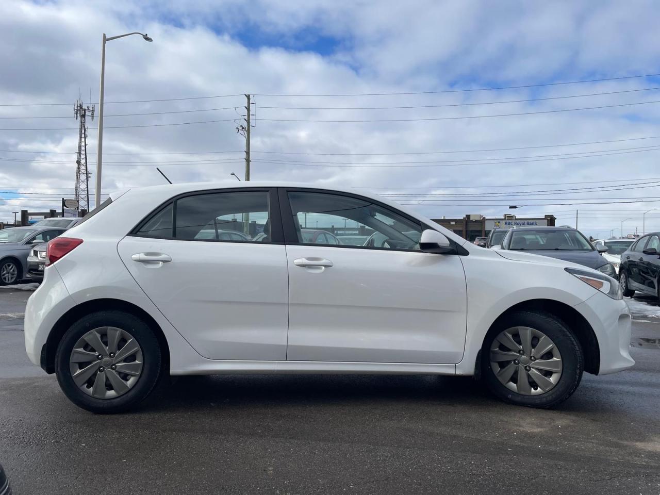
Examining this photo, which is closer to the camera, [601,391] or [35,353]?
[35,353]

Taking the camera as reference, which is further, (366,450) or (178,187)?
(178,187)

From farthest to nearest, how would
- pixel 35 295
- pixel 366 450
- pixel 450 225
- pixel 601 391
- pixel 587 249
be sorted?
1. pixel 450 225
2. pixel 587 249
3. pixel 601 391
4. pixel 35 295
5. pixel 366 450

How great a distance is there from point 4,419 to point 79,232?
1397 mm

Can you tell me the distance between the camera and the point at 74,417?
3.79 meters

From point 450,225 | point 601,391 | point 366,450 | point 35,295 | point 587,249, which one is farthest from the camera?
point 450,225

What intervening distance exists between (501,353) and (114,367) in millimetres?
2766

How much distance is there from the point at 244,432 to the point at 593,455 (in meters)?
2.14

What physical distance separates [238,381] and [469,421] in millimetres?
2099

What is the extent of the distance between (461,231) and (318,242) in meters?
54.2

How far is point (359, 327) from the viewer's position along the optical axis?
384cm

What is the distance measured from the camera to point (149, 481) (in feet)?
9.30

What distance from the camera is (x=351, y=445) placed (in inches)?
130

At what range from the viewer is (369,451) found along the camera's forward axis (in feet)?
10.6

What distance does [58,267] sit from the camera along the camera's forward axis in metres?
3.76

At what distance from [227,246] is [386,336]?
51.5 inches

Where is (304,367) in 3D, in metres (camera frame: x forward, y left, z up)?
(3.83, 0.18, -0.86)

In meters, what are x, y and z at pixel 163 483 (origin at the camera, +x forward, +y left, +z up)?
(2.81, 0.87, -1.24)

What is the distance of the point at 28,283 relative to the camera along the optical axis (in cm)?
1409

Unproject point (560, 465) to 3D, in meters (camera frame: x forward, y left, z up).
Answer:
(3.05, -1.31, -1.24)

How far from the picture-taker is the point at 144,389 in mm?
3766

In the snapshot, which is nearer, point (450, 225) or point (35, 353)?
point (35, 353)

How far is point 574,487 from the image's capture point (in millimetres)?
2795
